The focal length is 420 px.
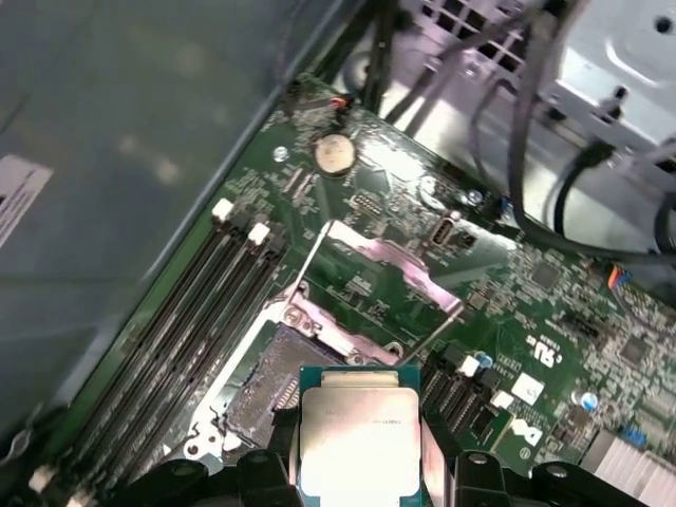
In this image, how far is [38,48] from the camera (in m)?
0.086

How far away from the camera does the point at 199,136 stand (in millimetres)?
169

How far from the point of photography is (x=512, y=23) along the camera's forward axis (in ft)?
0.626

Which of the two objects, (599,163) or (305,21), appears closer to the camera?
(305,21)

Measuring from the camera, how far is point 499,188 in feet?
0.736

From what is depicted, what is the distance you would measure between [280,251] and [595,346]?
16.4 centimetres

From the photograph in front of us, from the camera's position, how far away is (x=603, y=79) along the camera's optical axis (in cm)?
13.4

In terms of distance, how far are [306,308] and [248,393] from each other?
1.96 inches

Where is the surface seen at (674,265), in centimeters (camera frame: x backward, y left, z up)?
(-20.8, -17.0, -0.4)

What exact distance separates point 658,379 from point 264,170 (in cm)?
22.5

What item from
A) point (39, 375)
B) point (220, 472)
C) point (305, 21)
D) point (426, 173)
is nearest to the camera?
point (220, 472)

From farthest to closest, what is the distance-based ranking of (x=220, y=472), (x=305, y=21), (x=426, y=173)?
(x=426, y=173) → (x=305, y=21) → (x=220, y=472)

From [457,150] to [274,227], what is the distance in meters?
0.109

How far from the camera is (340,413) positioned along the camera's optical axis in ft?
0.494

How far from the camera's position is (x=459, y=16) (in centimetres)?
20.9

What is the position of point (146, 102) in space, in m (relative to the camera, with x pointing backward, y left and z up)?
(-0.127, 0.058, 0.047)

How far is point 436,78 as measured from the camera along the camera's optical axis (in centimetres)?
23.2

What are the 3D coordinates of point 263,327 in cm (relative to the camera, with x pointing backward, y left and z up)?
(-20.7, 3.6, -3.4)

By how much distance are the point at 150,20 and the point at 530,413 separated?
0.225 m

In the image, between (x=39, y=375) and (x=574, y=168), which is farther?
(x=574, y=168)

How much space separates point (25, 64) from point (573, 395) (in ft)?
0.803

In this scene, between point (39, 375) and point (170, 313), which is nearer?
point (39, 375)

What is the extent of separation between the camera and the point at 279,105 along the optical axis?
8.49 inches
